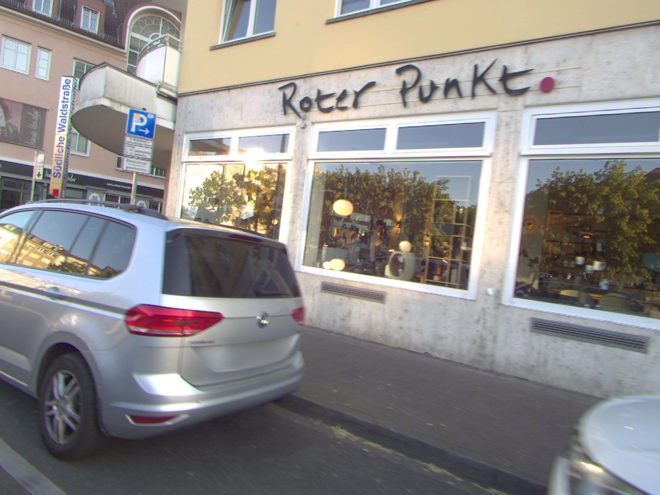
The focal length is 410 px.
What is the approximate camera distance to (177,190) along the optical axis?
950 centimetres

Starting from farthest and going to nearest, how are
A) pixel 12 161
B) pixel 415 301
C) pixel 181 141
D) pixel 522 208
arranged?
1. pixel 12 161
2. pixel 181 141
3. pixel 415 301
4. pixel 522 208

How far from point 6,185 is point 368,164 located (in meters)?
23.2

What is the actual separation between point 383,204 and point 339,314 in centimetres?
1467

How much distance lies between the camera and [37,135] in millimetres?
22631

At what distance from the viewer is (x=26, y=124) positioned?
2238 cm

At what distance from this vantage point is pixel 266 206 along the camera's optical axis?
51.8 feet

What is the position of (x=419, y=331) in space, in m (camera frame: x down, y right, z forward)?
(1.21, 1.34, 5.99)

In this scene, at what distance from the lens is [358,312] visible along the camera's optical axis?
21.7 feet

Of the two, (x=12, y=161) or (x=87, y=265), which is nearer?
(x=87, y=265)

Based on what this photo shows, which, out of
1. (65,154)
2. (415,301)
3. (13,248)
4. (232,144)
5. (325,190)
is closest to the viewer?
(13,248)

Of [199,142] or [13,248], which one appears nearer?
[13,248]

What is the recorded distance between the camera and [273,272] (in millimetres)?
3318

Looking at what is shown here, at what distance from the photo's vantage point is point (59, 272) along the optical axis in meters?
2.99

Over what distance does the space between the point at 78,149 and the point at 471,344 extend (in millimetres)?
25355

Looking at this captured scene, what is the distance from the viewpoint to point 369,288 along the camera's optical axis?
6.50 metres

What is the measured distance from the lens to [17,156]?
73.1 feet

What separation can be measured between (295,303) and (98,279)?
1408 millimetres

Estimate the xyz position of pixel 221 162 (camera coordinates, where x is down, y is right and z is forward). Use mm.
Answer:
(-1714, -2279, 8801)

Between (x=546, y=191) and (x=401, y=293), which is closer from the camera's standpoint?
(x=401, y=293)

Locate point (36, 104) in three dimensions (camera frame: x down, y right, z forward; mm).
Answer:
(-7203, -15382, 22611)

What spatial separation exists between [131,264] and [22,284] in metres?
1.12

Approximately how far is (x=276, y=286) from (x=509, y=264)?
3.58 metres
